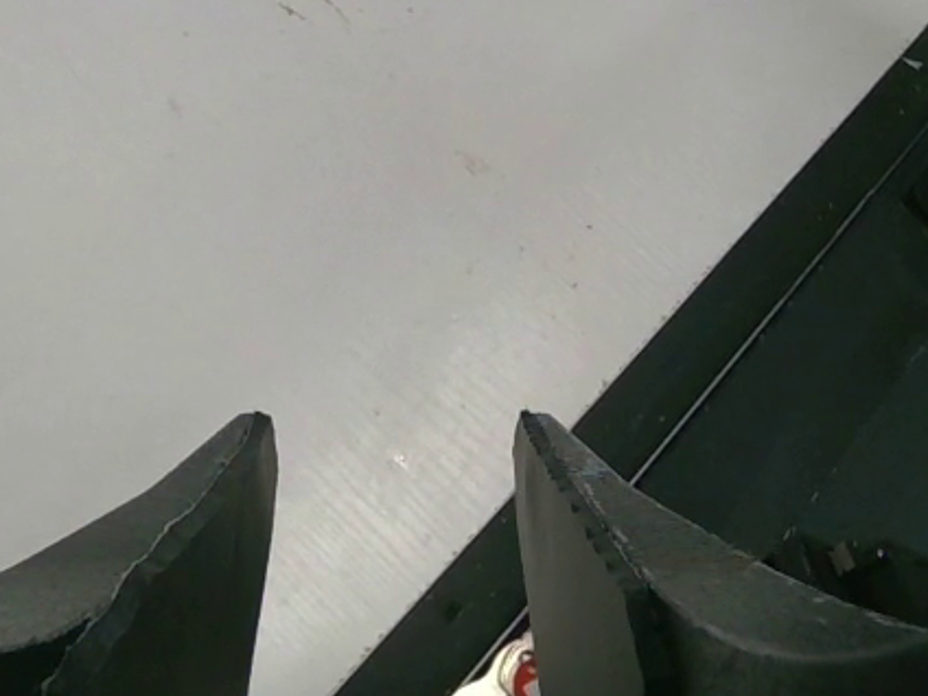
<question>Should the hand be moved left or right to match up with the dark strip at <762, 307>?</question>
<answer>Right</answer>
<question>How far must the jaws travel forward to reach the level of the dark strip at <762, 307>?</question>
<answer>21.0 cm</answer>
